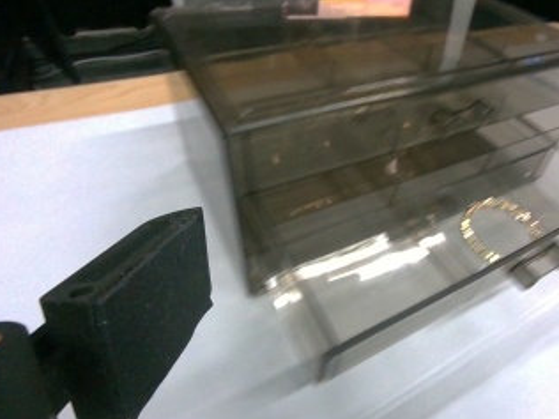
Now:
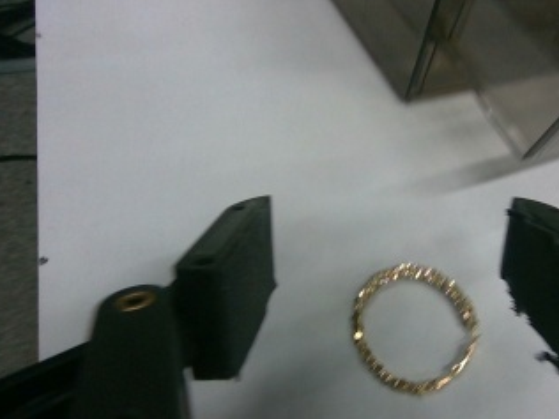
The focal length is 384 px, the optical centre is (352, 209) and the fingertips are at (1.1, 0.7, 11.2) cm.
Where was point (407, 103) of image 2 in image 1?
[254, 295]
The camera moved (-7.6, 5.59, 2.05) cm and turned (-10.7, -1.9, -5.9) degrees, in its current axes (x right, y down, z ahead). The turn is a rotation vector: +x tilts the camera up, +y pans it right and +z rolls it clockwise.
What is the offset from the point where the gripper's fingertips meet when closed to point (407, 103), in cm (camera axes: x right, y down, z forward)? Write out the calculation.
In image 1: (254, 295)
Lens distortion: small
Corrected for the turn = (254, 295) rotated by (10.7, 1.9, 5.9) degrees = (265, 212)
Disparity in x = 265 - 407 = -142 px
Pixels from centre = 265 - 352 = -87 px
Depth = (focal length × move right - pixels from centre × move ahead) / disparity = (384 × (-7.6) - (-87) × 2.05) / (-142) = (-2918.4 - (-178.35)) / (-142) = -2740.05 / (-142) = 19.3 cm
Right of the camera = (x - centre x) × depth / focal length = (407 - 352) × 19.3 / 384 = 2.8 cm
Down from the camera = (y - centre y) × depth / focal length = (103 - 209) × 19.3 / 384 = -5.3 cm
From the fingertips = (right, down, depth) - fingertips = (2.8, -5.3, 19.3) - (1.1, 0.7, 11.2) = (1.7, -6.0, 8.1) cm
Would closing now pinch that exact spot? no
